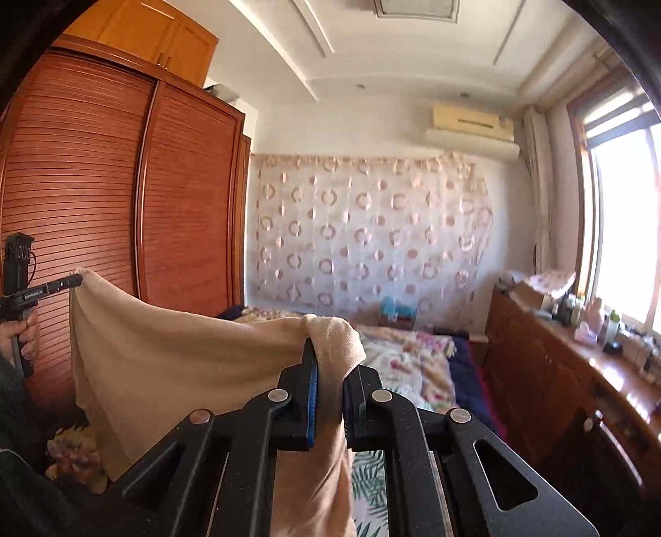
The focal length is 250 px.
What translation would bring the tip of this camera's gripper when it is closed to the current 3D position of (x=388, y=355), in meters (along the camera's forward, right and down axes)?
(1.195, 0.321, 0.357)

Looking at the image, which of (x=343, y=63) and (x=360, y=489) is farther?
(x=343, y=63)

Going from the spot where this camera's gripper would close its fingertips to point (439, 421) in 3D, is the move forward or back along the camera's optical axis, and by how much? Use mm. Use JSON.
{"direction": "back", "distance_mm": 64}

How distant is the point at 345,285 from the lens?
2381 millimetres

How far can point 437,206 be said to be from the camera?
6.592 ft

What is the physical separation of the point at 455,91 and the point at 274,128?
1.84 metres

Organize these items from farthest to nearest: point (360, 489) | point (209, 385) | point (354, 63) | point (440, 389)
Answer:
point (354, 63) → point (440, 389) → point (360, 489) → point (209, 385)

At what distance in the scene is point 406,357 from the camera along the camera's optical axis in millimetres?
1307

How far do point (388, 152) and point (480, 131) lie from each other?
876mm

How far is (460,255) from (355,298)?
1.03 meters

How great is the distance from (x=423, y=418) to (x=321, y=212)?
7.729ft

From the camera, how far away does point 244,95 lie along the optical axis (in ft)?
6.41

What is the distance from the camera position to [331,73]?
167.5 centimetres

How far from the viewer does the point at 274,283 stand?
257.9cm

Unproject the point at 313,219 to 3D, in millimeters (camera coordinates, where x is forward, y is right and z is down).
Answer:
(2349, -135, -583)

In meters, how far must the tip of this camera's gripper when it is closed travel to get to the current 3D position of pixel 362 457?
0.41

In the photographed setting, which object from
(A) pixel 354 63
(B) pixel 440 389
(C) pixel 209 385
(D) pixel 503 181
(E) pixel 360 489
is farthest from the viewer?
(D) pixel 503 181

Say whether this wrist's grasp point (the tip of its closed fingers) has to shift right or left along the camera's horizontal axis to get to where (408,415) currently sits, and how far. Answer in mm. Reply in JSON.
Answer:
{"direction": "right", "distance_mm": 22}

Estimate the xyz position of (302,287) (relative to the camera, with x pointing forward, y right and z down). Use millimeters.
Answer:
(2500, -253, 44)

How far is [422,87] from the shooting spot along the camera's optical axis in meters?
1.68

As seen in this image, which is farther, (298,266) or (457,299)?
(298,266)

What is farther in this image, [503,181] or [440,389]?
[503,181]

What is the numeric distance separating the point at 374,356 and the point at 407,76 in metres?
2.18

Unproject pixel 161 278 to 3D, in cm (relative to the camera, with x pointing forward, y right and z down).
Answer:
(105.6, -80.3, -2.2)

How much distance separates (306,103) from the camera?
216.8 centimetres

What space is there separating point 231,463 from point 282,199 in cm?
253.7

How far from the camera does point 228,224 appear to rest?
1522 mm
